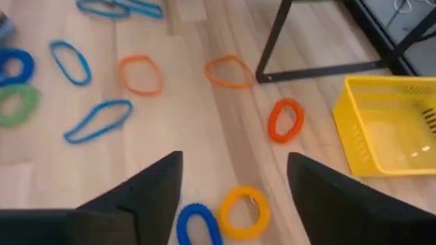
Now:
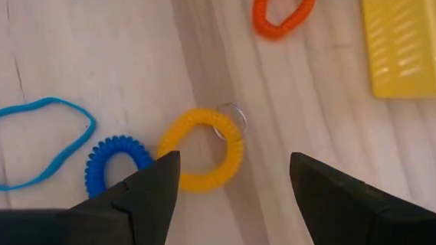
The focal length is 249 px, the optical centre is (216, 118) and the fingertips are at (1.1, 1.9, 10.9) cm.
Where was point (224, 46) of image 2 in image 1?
[252, 148]
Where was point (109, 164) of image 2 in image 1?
[189, 221]
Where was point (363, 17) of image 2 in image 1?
[336, 128]
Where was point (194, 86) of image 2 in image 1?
[235, 172]
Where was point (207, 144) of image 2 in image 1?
[247, 208]
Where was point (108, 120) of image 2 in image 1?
[187, 193]
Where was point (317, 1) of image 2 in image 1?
[305, 120]
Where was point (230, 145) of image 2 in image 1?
[261, 208]
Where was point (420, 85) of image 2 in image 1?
[370, 167]
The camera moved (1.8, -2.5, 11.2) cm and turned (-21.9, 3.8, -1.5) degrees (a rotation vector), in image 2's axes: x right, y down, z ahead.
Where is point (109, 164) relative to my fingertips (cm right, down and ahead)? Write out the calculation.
Same point in image 1: (189, 221)
Lens distortion: small
With the camera's turn undone = (189, 221) rotated by (21.9, -3.8, 1.5) degrees = (173, 120)
Parallax in x = 173 - 109 = 64 px
Pixels from centre = 173 - 216 = -43 px
Depth = (focal length * move right - pixels from centre * move ahead) / parallax = (249 * 1.8 - (-43) * 11.2) / 64 = (448.2 - (-481.6)) / 64 = 929.8 / 64 = 14.5 cm
Right of the camera = (x - centre x) * depth / focal length = (109 - 216) * 14.5 / 249 = -6.2 cm
Down from the camera = (y - centre y) * depth / focal length = (164 - 118) * 14.5 / 249 = 2.7 cm
From the fingertips = (right, down, depth) - fingertips = (-6.2, 2.7, 14.5) - (1.1, 1.9, 10.9) = (-7.3, 0.8, 3.6) cm
Between the fingers? no
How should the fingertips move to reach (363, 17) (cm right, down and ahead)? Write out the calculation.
Same point in image 1: (336, 128)
Lens distortion: small
With the camera's turn undone = (336, 128) rotated by (21.9, -3.8, 1.5) degrees = (323, 34)
Parallax in x = 323 - 363 = -40 px
Pixels from centre = 323 - 216 = 107 px
Depth = (focal length * move right - pixels from centre * move ahead) / parallax = (249 * 1.8 - 107 * 11.2) / (-40) = (448.2 - 1198.4) / (-40) = -750.2 / (-40) = 18.8 cm
Right of the camera = (x - centre x) * depth / focal length = (363 - 216) * 18.8 / 249 = 11.1 cm
Down from the camera = (y - centre y) * depth / focal length = (17 - 118) * 18.8 / 249 = -7.6 cm
From the fingertips = (right, down, depth) - fingertips = (11.1, -7.6, 18.8) - (1.1, 1.9, 10.9) = (10.0, -9.5, 7.9) cm
Between the fingers? no
